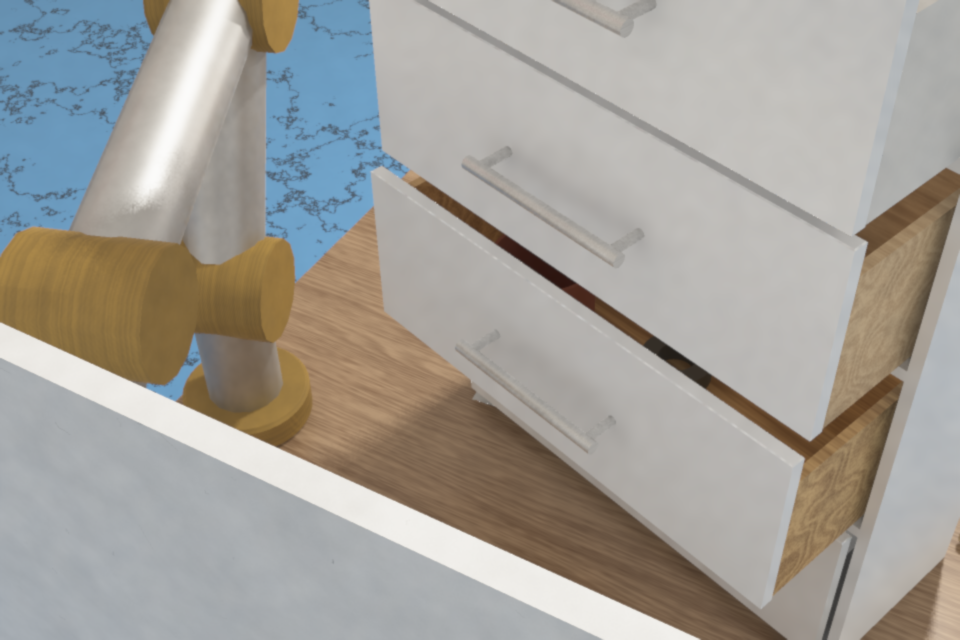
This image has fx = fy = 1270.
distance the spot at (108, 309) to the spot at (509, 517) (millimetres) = 501
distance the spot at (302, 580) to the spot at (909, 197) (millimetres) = 491
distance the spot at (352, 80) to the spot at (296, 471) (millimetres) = 2762
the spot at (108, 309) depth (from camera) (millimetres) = 826
